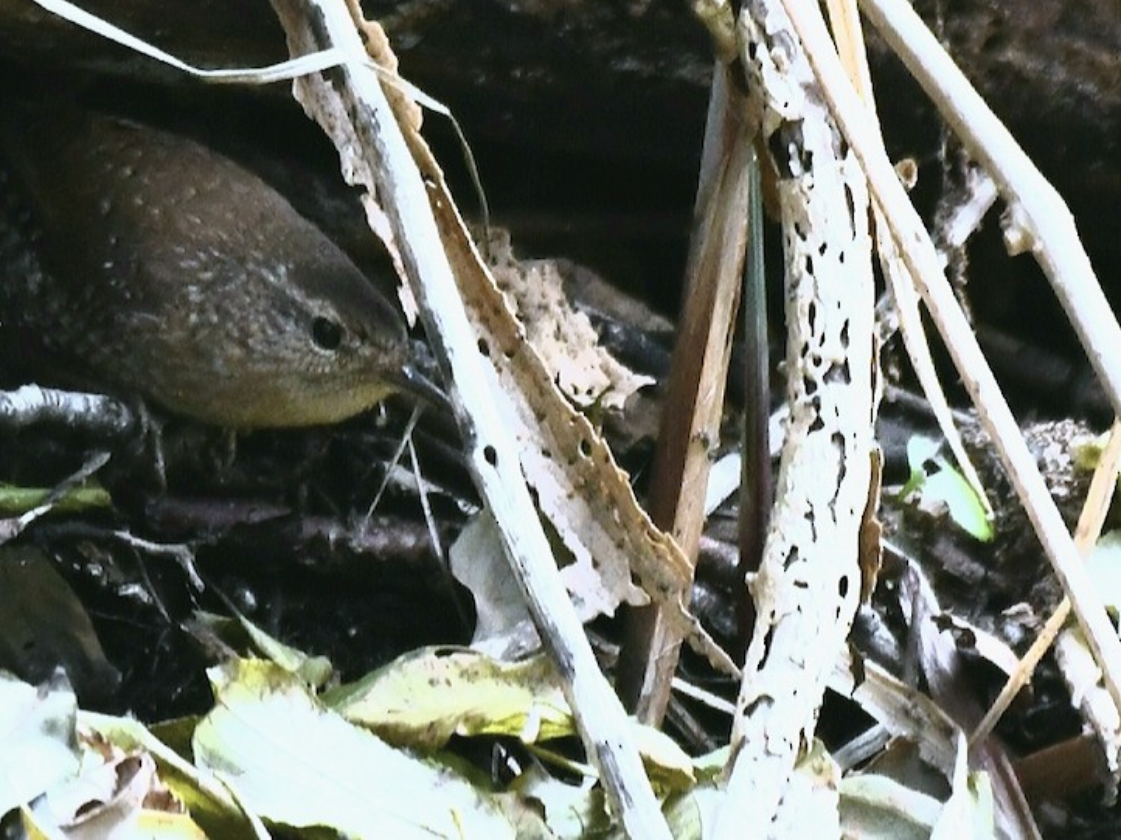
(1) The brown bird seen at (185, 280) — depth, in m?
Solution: 0.469 metres.
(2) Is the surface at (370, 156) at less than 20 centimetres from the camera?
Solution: No.
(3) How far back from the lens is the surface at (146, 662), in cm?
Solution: 41.7 centimetres.
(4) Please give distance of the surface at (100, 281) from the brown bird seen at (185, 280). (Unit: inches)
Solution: 0.6 inches.
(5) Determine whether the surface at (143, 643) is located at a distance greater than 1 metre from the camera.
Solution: No.
